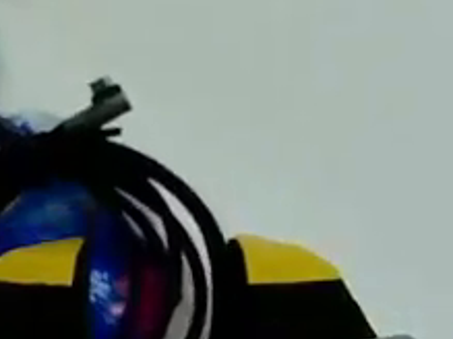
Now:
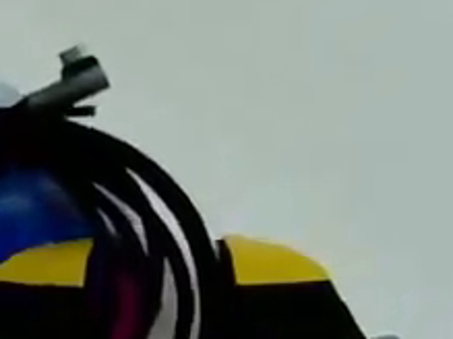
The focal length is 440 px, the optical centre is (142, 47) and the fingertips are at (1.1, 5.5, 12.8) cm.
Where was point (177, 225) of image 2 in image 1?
[195, 226]
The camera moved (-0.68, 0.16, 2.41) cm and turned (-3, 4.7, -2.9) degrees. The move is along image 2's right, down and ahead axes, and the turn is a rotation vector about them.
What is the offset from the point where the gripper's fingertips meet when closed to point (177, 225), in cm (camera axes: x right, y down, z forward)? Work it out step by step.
Same point in image 1: (195, 226)
Lens distortion: large, but it mostly cancels out here
With the camera's turn undone = (195, 226) rotated by (3, -4.7, 2.9) degrees = (150, 200)
Parallax in x = 150 - 177 = -27 px
Pixels from centre = 150 - 142 = 8 px
Depth = (focal length × move right - pixels from centre × move ahead) / parallax = (440 × (-0.68) - 8 × 2.41) / (-27) = (-299.2 - 19.28) / (-27) = -318.48 / (-27) = 11.8 cm
Right of the camera ≈ 1.0 cm
Down from the camera ≈ 5.1 cm
From the fingertips = (right, down, depth) - fingertips = (1.0, 5.1, 11.8) - (1.1, 5.5, 12.8) = (-0.1, -0.4, -1.0) cm
If I closed now, would that point be between the fingertips? yes
